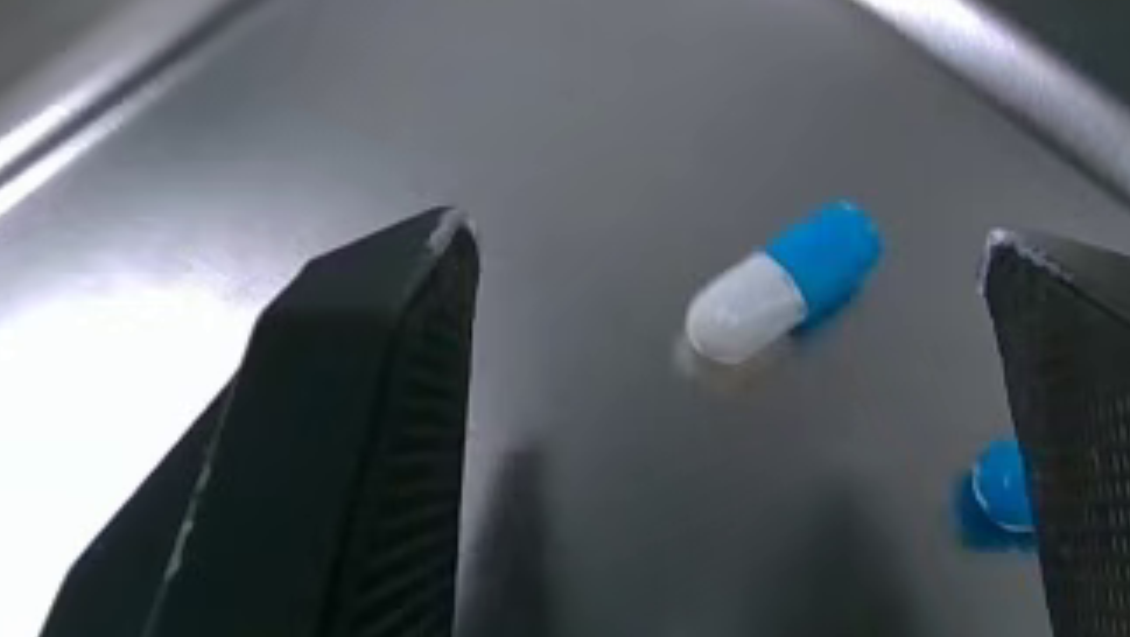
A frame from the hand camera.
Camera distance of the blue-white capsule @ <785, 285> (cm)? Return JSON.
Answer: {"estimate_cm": 12.4}
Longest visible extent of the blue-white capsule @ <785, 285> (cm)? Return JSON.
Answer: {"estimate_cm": 2.0}
